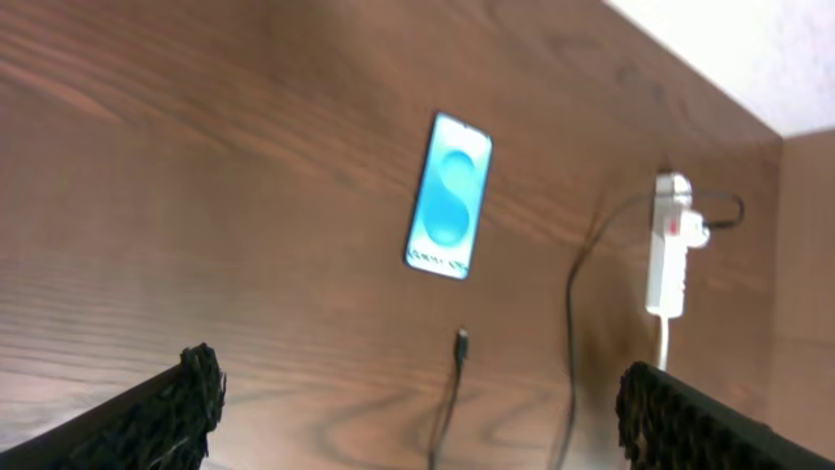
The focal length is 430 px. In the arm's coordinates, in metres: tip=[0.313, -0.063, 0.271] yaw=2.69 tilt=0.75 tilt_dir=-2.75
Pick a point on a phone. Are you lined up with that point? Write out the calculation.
Phone: at (448, 209)
Going straight down, the gripper lands at: (230, 300)
Offset right in the picture ~ 0.196 m
Offset up in the picture ~ 0.085 m
Picture right, in the arm's axes = (cos(yaw), sin(yaw)) = (cos(2.69), sin(2.69)) = (-0.900, 0.436)
Picture up, in the arm's axes = (-sin(yaw), cos(yaw)) = (-0.436, -0.900)
Move = offset right * picture right + offset up * picture up = 0.196 * (-0.900, 0.436) + 0.085 * (-0.436, -0.900) = (-0.213, 0.009) m
Target = tip + move = (0.313, -0.063) + (-0.213, 0.009) = (0.100, -0.054) m
Distance to move = sqrt((-0.213)**2 + 0.009**2) = 0.213 m
Lined up (within 0.02 m)? 0.213 >= 0.02, so no
